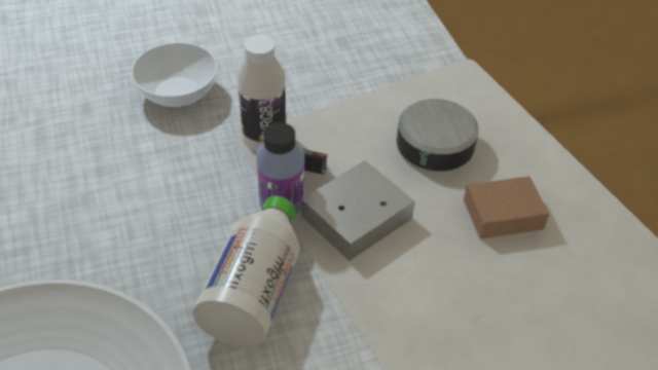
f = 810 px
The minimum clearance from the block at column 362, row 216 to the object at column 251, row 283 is 0.7 in.
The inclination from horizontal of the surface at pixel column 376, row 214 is 0°.
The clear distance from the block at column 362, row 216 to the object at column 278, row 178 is 0.2 in.
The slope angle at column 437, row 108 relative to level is 0°.
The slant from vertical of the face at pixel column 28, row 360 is 90°.
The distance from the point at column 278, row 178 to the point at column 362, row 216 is 3.5 in.
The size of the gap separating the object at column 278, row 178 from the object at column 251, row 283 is 0.5 in.
